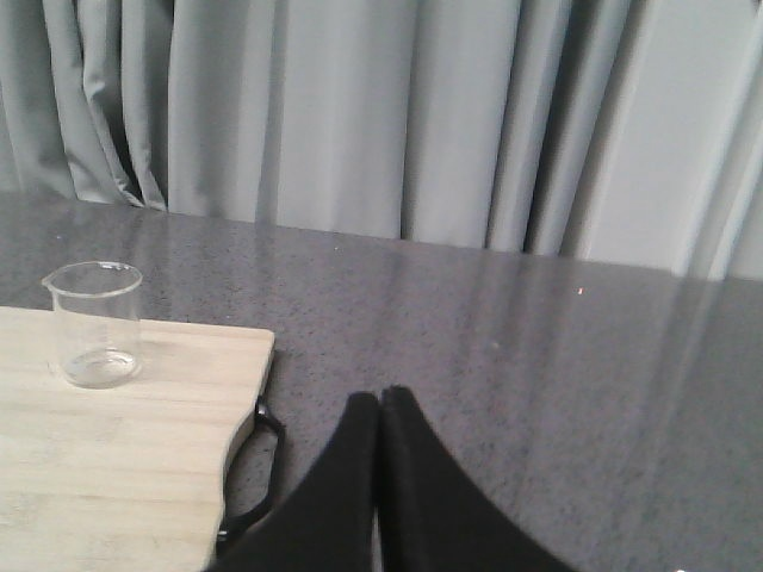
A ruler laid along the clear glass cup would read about 0.074 m.
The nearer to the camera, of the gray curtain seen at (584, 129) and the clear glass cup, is the clear glass cup.
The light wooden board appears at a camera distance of 0.275 m.
